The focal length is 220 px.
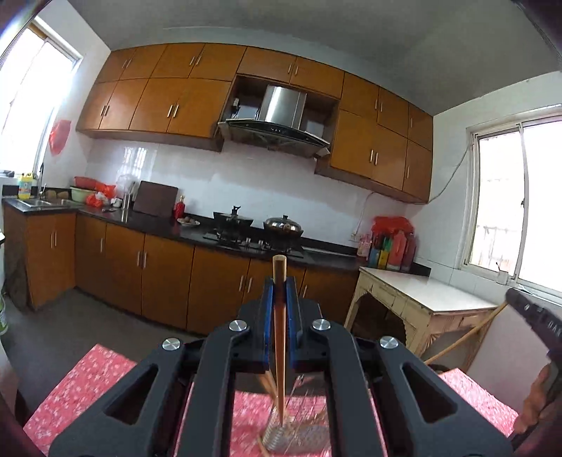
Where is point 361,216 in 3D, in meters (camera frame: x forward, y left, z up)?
(2.006, -0.787, 0.119)

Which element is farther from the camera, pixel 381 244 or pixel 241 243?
pixel 381 244

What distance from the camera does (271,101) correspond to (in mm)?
1499

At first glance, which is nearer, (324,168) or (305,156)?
(324,168)

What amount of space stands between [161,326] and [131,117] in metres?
1.688

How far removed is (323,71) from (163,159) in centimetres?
162.6

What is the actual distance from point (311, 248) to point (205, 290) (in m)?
1.015

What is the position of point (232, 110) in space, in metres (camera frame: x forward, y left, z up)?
(1.688, 0.430, 1.041)

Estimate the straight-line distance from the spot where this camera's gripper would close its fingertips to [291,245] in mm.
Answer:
1533

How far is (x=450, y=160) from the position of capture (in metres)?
1.442

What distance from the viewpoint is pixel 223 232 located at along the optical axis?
156.5 centimetres

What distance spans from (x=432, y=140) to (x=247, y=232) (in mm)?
2020

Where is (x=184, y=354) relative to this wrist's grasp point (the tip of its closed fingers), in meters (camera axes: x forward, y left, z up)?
(-0.065, 0.036, -0.012)

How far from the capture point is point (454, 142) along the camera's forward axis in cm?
137.4

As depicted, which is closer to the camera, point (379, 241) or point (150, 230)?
point (150, 230)

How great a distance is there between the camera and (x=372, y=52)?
1326mm

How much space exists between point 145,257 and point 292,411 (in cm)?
132.2

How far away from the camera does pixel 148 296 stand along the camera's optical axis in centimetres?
128.0

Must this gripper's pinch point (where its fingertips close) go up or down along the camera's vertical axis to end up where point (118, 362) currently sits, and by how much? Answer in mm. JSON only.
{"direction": "down", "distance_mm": 271}

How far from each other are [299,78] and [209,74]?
2.429ft

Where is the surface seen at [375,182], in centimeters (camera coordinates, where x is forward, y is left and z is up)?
(164.1, -78.3, 38.1)

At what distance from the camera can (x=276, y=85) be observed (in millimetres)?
1491

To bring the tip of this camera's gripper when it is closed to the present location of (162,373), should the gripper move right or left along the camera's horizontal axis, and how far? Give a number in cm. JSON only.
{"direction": "left", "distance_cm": 3.9}

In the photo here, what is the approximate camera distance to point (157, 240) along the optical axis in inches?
49.35

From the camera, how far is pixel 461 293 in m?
1.008
